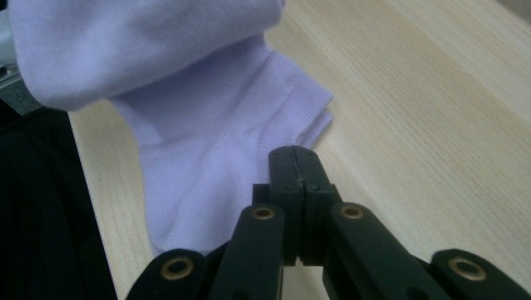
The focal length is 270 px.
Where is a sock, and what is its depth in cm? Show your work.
Pixel: (237, 108)
Opposite edges: (145, 181), (329, 99)
Size in pixels = √((329 − 145)² + (181 − 99)²) = 201 px
Real size ≈ 9.7 cm
Distance = focal length × real size ÷ size in pixels = 270 × 9.7 ÷ 201 = 13.0 cm
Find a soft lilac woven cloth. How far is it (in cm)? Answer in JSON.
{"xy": [216, 101], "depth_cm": 13.8}
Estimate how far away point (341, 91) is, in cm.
13.8
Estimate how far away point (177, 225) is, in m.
0.12
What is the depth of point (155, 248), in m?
0.12
